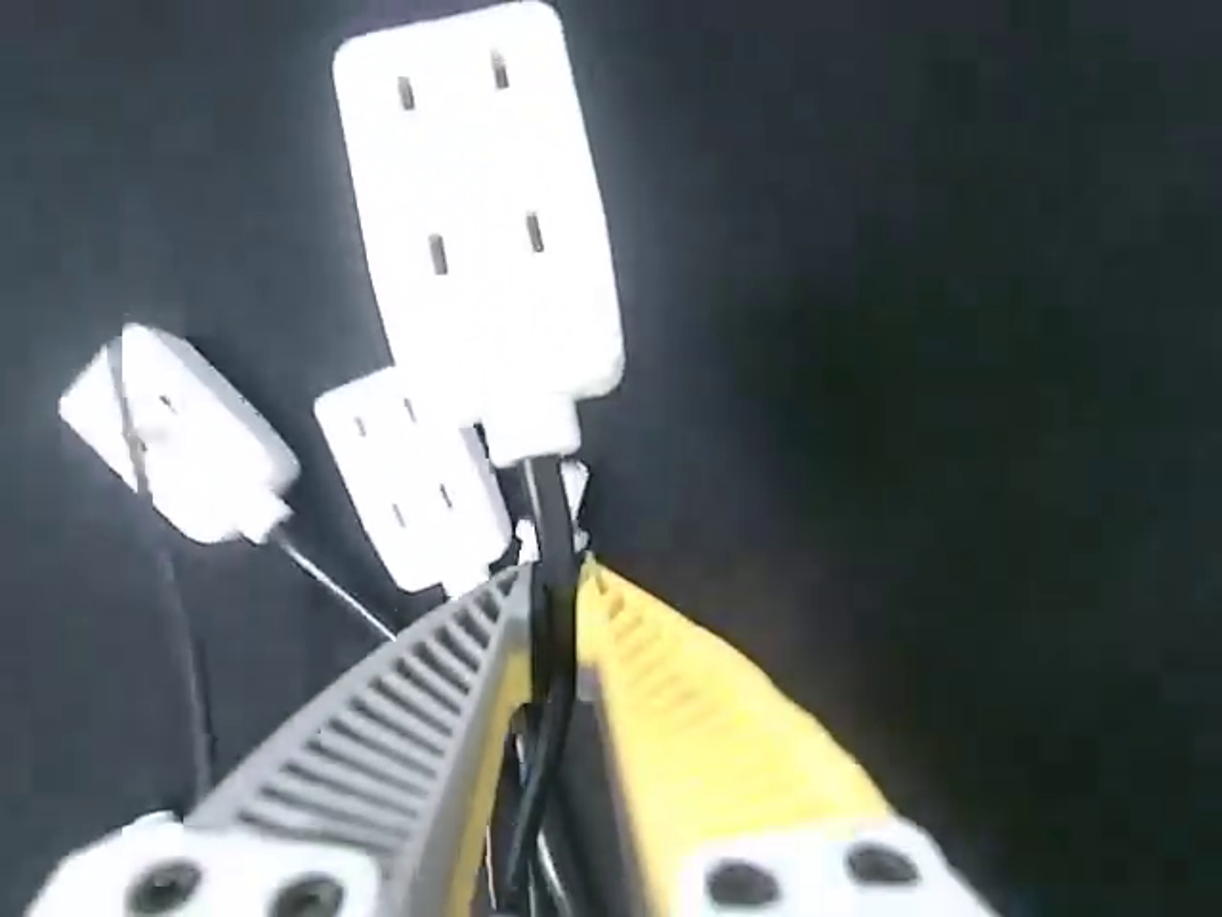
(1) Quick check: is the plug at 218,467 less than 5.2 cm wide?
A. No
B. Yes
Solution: B
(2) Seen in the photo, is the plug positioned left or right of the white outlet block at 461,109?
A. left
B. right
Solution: A
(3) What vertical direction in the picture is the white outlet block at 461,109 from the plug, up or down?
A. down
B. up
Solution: B
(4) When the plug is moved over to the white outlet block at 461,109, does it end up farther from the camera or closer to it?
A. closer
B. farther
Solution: A
